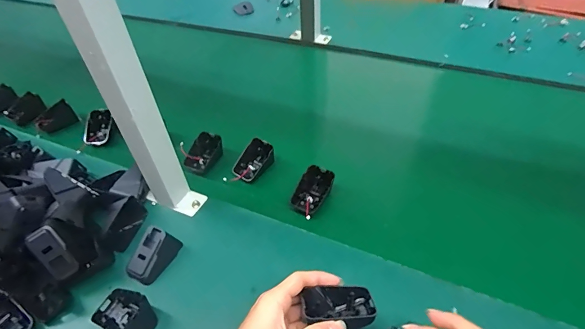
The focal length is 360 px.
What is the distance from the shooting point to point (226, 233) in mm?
503

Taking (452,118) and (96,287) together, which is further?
(452,118)

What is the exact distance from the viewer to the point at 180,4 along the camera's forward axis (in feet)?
3.883

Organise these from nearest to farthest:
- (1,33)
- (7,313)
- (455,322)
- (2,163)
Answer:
(455,322), (7,313), (2,163), (1,33)

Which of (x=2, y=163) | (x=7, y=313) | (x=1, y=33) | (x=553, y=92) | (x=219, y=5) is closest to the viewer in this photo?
(x=7, y=313)

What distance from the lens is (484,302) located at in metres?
0.422

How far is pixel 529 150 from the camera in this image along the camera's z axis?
71.9cm

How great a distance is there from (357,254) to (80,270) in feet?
1.132

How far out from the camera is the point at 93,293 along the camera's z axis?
0.443 meters

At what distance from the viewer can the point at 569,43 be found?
796mm

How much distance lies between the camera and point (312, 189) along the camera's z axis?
0.542m

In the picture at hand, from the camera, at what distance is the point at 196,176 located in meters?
0.593

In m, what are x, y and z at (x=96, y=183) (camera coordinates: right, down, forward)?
(-0.292, 0.029, 0.528)

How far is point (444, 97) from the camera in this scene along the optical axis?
2.563 feet

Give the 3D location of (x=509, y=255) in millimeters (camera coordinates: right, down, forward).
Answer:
(458, 192, 753)

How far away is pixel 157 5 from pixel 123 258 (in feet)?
3.300

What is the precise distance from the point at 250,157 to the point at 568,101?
0.629 m

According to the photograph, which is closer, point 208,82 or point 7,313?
point 7,313

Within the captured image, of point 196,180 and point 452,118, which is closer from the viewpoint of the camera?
point 196,180

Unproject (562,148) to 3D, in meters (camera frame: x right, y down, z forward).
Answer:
(0.519, -0.030, 0.685)

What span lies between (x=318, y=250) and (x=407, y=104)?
472mm

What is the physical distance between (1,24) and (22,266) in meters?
1.506

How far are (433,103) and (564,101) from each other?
24.1 cm
